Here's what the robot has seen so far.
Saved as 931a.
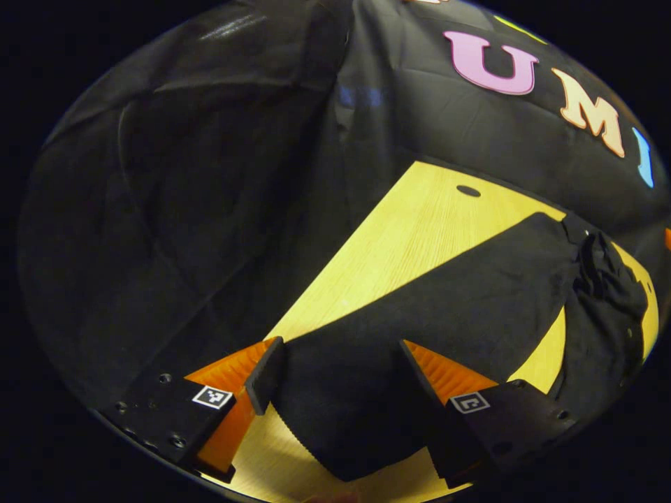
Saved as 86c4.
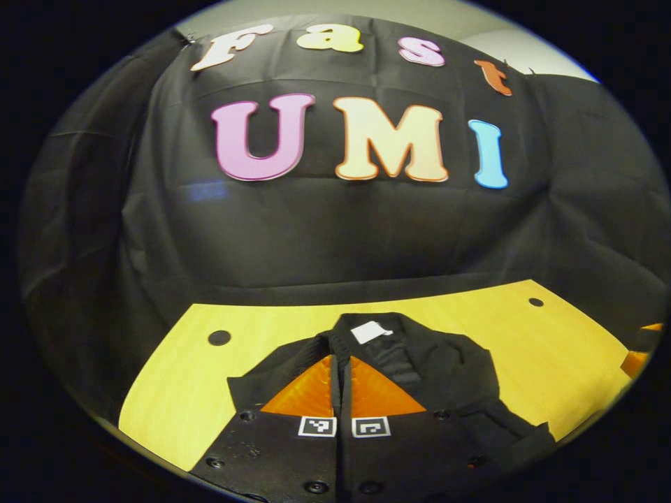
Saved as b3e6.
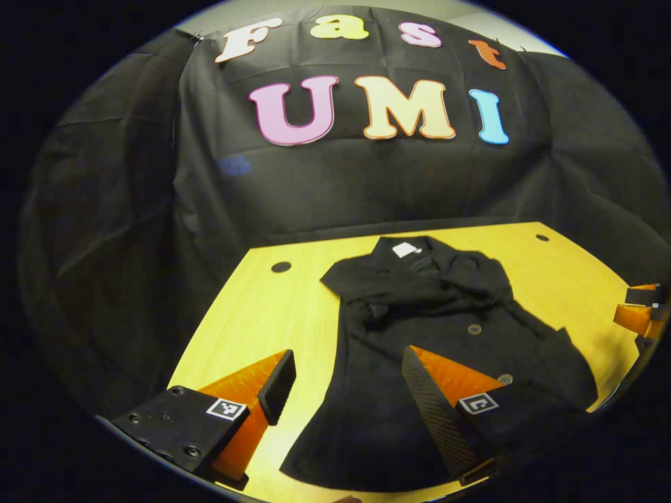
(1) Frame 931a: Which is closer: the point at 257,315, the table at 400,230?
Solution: The table at 400,230 sits closer.
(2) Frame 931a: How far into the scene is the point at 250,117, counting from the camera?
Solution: 0.307 meters or so.
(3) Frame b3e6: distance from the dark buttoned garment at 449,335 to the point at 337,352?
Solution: Estimated: 0.159 meters.
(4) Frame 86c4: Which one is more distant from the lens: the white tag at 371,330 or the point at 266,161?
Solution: The point at 266,161.
